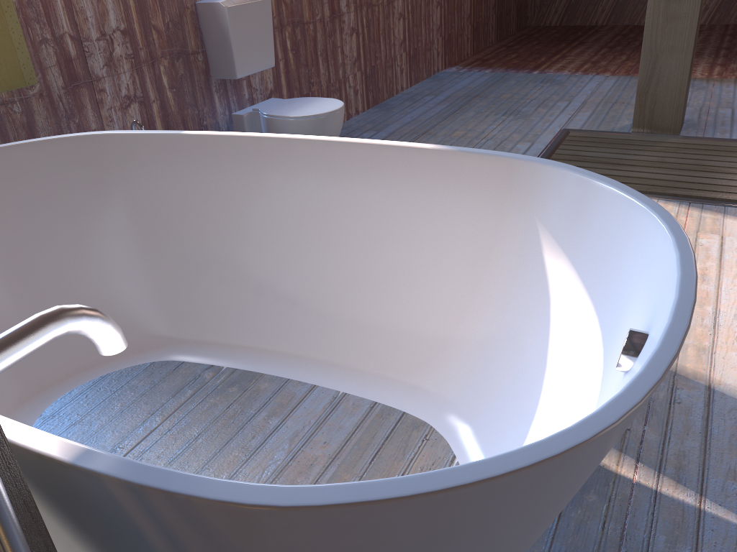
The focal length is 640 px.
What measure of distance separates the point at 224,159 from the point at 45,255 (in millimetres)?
647

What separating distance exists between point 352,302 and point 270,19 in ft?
6.72

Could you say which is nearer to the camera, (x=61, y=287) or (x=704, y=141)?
(x=61, y=287)

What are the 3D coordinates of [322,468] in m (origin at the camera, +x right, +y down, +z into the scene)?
(-0.11, 0.47, 1.55)

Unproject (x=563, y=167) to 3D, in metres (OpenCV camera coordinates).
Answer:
(0.43, -0.24, 1.40)

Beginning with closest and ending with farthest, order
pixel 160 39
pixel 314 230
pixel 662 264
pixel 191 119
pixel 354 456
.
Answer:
pixel 662 264, pixel 354 456, pixel 314 230, pixel 160 39, pixel 191 119

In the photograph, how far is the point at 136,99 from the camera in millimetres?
2818

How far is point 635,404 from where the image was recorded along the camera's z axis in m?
0.71

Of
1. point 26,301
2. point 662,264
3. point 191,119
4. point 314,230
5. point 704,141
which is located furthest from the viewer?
point 704,141

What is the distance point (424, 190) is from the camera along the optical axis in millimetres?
1627

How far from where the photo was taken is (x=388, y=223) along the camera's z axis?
1.70 m

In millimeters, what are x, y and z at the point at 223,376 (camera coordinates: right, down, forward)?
(-434, 300, 1908)

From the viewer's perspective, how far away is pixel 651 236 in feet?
3.75

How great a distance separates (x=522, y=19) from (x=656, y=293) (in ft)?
24.3

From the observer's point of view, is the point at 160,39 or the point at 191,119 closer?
the point at 160,39

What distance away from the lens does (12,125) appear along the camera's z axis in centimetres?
235

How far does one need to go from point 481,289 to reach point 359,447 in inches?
19.7

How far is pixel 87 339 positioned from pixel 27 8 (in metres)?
1.27

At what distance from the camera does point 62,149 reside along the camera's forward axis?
1954mm

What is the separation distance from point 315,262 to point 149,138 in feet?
2.09

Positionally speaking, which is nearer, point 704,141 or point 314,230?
point 314,230

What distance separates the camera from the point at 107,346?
0.80 m

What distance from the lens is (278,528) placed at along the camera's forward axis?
65cm
